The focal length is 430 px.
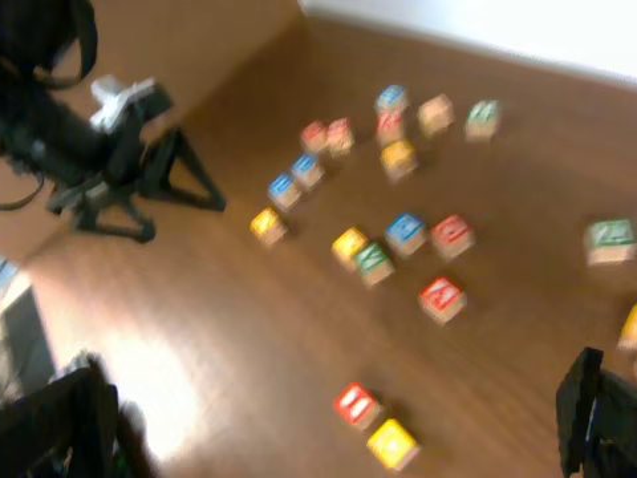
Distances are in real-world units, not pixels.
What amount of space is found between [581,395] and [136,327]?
24.95 inches

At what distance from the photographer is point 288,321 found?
527 millimetres

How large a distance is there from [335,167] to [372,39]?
31.1 cm

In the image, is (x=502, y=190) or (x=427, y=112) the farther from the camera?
(x=427, y=112)

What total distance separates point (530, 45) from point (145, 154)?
0.536m

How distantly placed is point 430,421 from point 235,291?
302 mm

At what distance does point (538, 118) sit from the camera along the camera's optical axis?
1.798 feet

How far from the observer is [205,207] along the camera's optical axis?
37.0 cm

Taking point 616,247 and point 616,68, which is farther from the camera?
point 616,68

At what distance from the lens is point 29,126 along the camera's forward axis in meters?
0.295

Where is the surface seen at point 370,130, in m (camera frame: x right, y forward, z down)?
(0.080, 0.657, -0.165)

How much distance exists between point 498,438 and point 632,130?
0.375 metres

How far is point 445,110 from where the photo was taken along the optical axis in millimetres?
582

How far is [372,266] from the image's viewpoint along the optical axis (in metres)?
0.488

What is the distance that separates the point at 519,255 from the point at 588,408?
1.339 ft

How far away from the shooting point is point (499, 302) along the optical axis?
0.442m

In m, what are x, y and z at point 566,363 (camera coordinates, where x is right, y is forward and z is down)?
(0.224, 0.389, 0.112)

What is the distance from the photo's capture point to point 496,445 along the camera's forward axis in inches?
14.75

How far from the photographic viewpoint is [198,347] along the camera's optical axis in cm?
56.1

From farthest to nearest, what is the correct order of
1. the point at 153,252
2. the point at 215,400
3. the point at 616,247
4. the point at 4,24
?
the point at 153,252 > the point at 215,400 > the point at 616,247 > the point at 4,24

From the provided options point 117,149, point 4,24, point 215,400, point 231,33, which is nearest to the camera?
point 4,24

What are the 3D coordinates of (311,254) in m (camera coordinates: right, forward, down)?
(-0.010, 0.571, 0.020)

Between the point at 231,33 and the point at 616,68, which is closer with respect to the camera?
the point at 616,68
